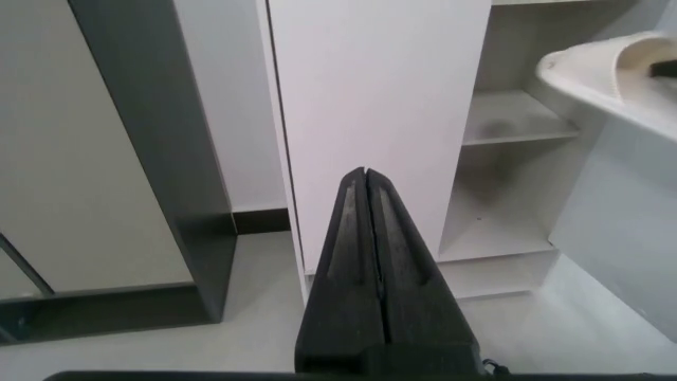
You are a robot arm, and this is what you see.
Q1. Under 20 centimeters from the camera, the point at x=408, y=40?
A1. No

Q2. From the camera's point of view, is the point at x=419, y=146 or the point at x=540, y=285 farther away?
A2. point at x=540, y=285

Q3. Guess how far the point at x=182, y=337 is from the lens. [cm] Number only.
A3. 81.8

Q4. What depth does the camera see the point at x=16, y=173 at in cm? Number only.
A4. 55.7

Q5. Which of the point at x=453, y=128 or the point at x=652, y=71 is the shorter distance from the camera?
A5. point at x=652, y=71

